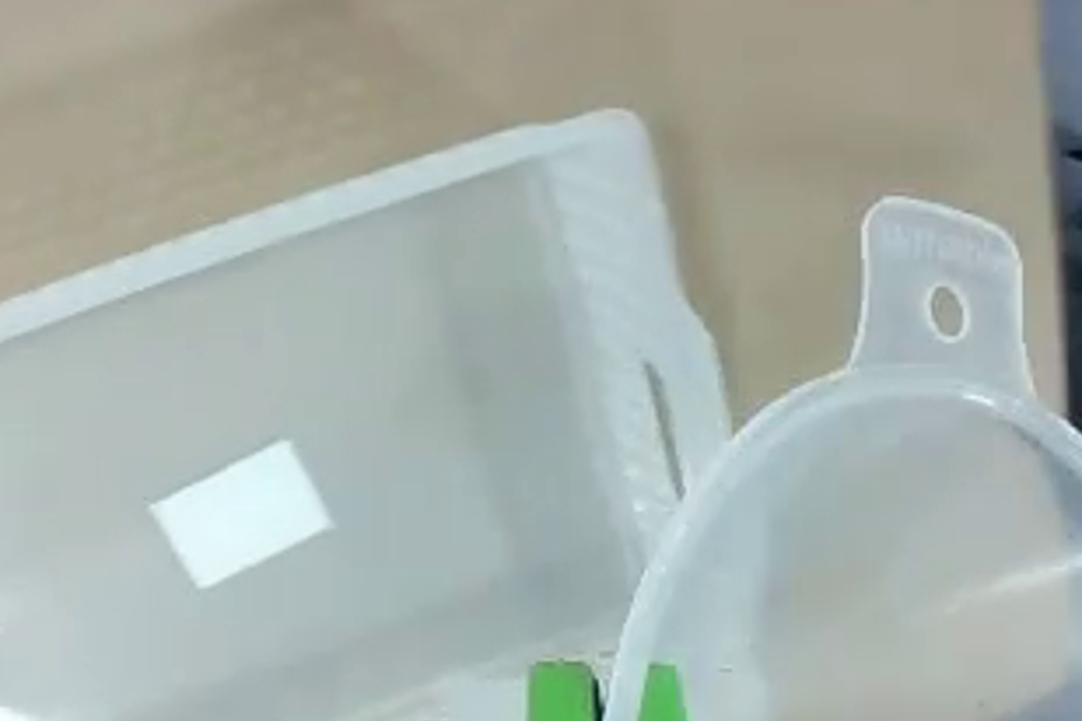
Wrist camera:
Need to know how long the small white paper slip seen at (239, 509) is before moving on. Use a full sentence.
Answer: Based on the photo, the length of the small white paper slip seen at (239, 509) is estimated at 5.3 centimeters.
